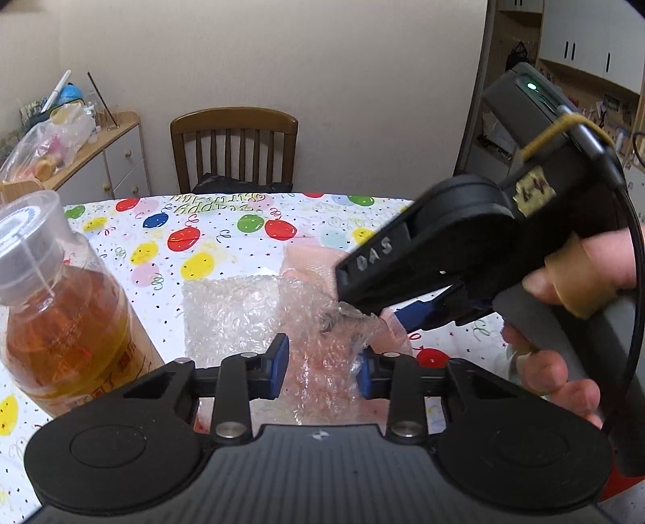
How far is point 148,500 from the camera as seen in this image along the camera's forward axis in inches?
1.28

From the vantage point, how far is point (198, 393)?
8.2cm

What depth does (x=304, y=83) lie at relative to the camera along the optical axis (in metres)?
0.864

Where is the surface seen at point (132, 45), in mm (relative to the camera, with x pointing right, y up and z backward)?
(-612, 731, -638)

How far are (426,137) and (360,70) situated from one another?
376 mm

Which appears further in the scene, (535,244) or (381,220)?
(381,220)

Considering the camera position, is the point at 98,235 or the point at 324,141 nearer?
the point at 98,235

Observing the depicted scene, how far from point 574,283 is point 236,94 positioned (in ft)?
3.375

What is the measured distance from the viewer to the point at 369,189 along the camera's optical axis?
3.823 ft

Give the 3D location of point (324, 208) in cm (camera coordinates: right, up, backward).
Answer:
(0.6, 8.6, -42.4)

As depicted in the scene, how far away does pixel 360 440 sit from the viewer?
0.055m

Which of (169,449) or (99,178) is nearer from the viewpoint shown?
(169,449)

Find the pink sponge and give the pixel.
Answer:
[306,258]

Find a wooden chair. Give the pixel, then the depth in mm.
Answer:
(234,120), 867 mm

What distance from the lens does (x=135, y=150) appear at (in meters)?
0.809

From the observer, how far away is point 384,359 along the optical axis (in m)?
0.098

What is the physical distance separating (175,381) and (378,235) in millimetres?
87

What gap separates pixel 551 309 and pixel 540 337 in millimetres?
15

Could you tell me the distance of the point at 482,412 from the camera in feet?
0.185
